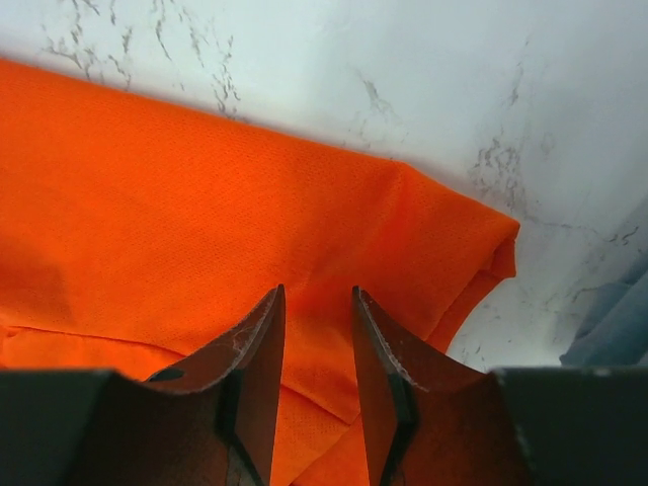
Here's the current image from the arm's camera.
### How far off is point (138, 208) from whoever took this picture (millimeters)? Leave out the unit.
176

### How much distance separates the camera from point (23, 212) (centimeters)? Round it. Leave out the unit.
19

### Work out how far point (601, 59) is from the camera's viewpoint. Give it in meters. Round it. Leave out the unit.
0.13

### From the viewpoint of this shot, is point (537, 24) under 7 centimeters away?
no

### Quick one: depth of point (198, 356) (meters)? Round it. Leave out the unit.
0.09

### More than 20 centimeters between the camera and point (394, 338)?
no

